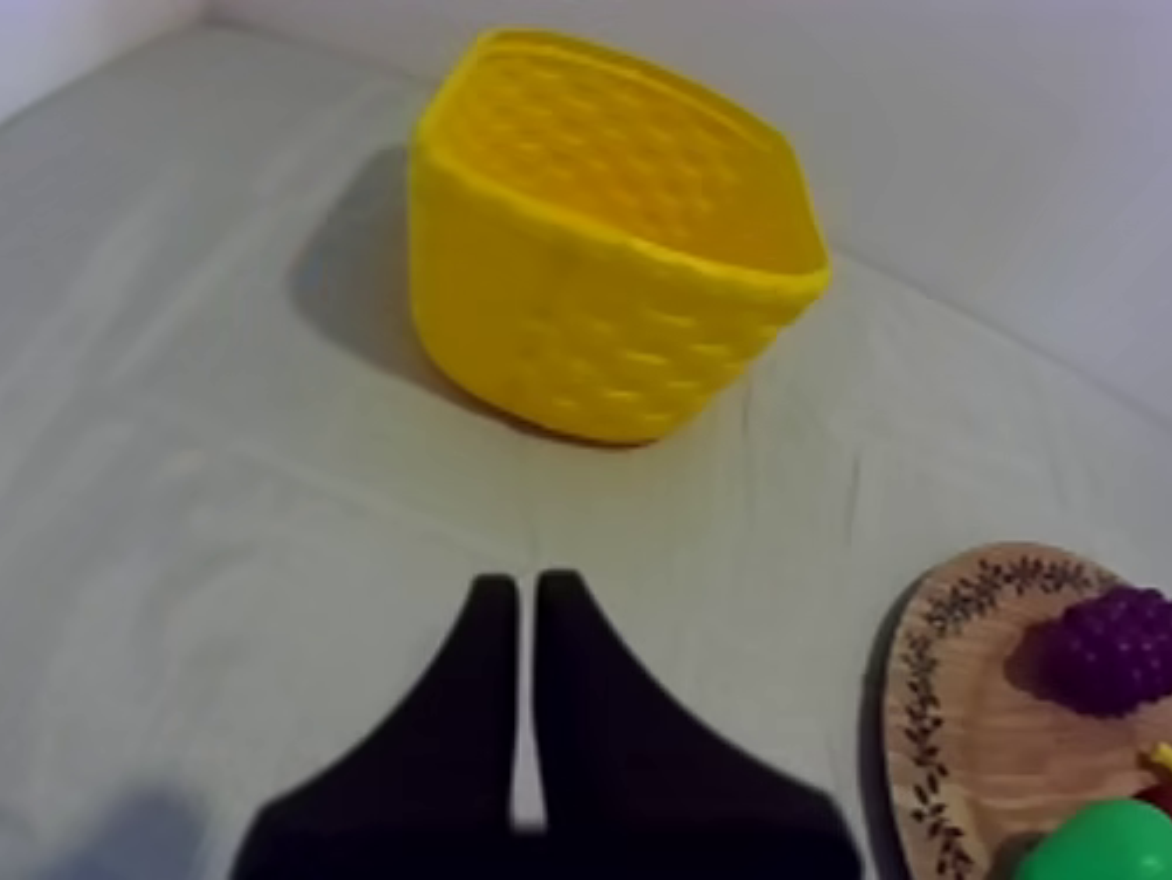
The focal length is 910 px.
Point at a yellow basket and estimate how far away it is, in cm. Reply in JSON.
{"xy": [621, 263], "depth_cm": 34.1}
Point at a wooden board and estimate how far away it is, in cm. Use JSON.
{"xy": [1002, 759], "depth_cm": 35.0}
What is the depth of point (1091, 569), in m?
0.452
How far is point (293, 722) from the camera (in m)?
0.290
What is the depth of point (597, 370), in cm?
38.6
